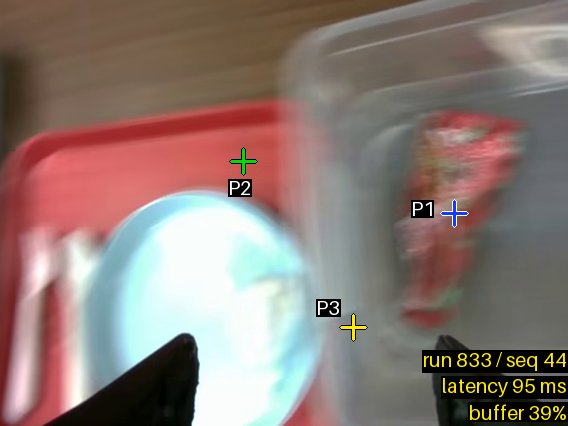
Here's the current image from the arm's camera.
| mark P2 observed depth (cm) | 29.5 |
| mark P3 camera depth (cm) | 25.1 |
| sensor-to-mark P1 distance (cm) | 22.0 |
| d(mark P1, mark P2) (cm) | 15.7 |
